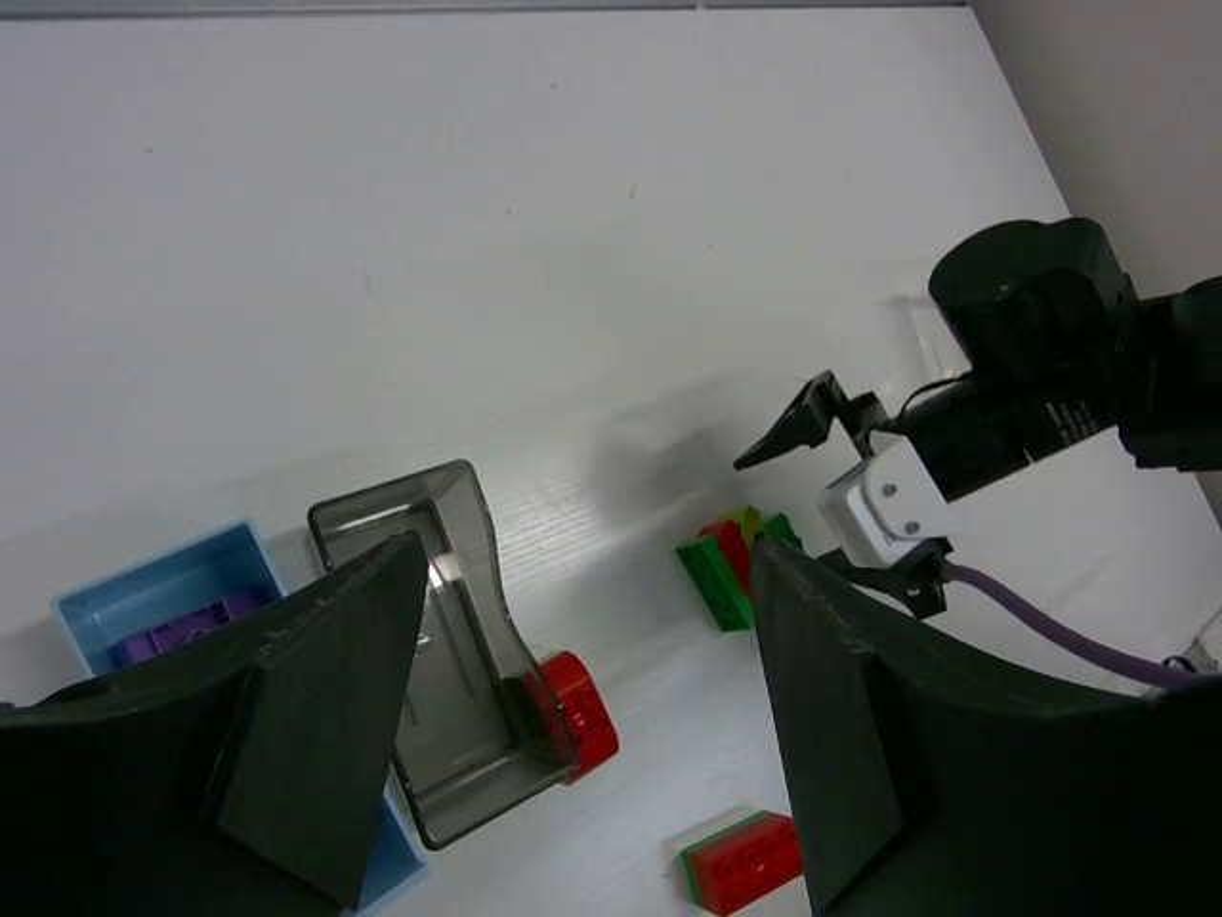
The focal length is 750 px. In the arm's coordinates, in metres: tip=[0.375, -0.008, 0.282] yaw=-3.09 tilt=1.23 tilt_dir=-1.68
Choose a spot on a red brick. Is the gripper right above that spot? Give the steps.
Red brick: pixel (571, 707)
Spot straight below the gripper: (387, 654)
Offset right in the image ≈ 0.090 m
Offset up in the image ≈ -0.028 m
Image right, in the arm's axes = (cos(yaw), sin(yaw)) = (cos(-3.09), sin(-3.09)) = (-0.999, -0.052)
Image up, in the arm's axes = (-sin(yaw), cos(yaw)) = (0.052, -0.999)
Move = offset right × image right + offset up × image up = 0.090 × (-0.999, -0.052) + (-0.028) × (0.052, -0.999) = (-0.091, 0.023) m
Target = tip + move = (0.375, -0.008) + (-0.091, 0.023) = (0.284, 0.015) m
Length of the move = √((-0.091)² + 0.023²) = 0.094 m
Lined up (within 0.02 m)? 0.094 ≥ 0.02, so no
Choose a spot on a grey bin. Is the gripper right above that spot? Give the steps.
Grey bin: pixel (442, 669)
Spot straight below the gripper: (387, 654)
Offset right in the image ≈ 0.029 m
Offset up in the image ≈ -0.007 m
Image right, in the arm's axes = (cos(yaw), sin(yaw)) = (cos(-3.09), sin(-3.09)) = (-0.999, -0.052)
Image up, in the arm's axes = (-sin(yaw), cos(yaw)) = (0.052, -0.999)
Move = offset right × image right + offset up × image up = 0.029 × (-0.999, -0.052) + (-0.007) × (0.052, -0.999) = (-0.029, 0.005) m
Target = tip + move = (0.375, -0.008) + (-0.029, 0.005) = (0.346, -0.003) m
Length of the move = √((-0.029)² + 0.005²) = 0.029 m
Lined up (within 0.02 m)? 0.029 ≥ 0.02, so no
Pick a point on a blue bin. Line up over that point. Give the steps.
Blue bin: pixel (115, 614)
Spot straight below the gripper: (387, 654)
Offset right in the image ≈ -0.123 m
Offset up in the image ≈ 0.013 m
Image right, in the arm's axes = (cos(yaw), sin(yaw)) = (cos(-3.09), sin(-3.09)) = (-0.999, -0.052)
Image up, in the arm's axes = (-sin(yaw), cos(yaw)) = (0.052, -0.999)
Move = offset right × image right + offset up × image up = -0.123 × (-0.999, -0.052) + 0.013 × (0.052, -0.999) = (0.124, -0.007) m
Target = tip + move = (0.375, -0.008) + (0.124, -0.007) = (0.499, -0.015) m
Length of the move = √(0.124² + (-0.007)²) = 0.124 m
Lined up before the move (within 0.02 m)? 0.124 ≥ 0.02, so no
